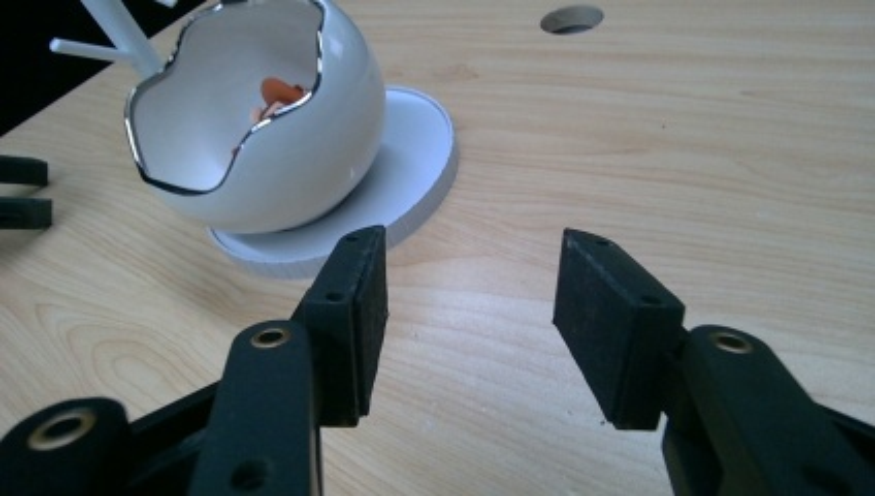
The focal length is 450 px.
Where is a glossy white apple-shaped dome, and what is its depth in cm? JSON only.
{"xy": [252, 178], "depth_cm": 19.3}
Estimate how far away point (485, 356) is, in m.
0.194
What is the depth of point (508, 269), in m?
0.220
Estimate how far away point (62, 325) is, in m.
0.269
